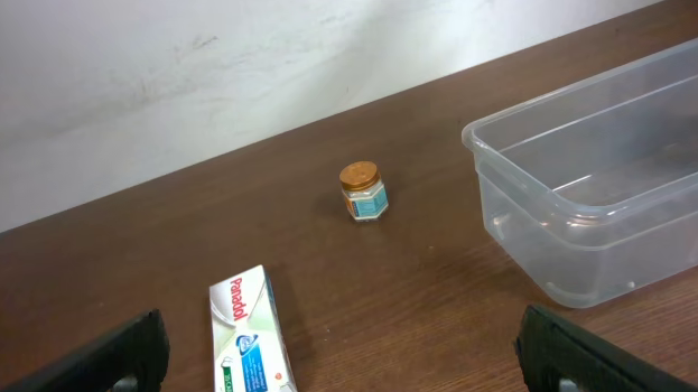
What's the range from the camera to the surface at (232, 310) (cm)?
29.1 centimetres

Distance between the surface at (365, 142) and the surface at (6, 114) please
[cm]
51.4 centimetres

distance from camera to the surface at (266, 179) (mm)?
507 millimetres

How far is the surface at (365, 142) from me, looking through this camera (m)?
0.519 metres

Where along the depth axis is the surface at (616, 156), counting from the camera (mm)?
341 millimetres

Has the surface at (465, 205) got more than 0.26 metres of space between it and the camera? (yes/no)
Yes

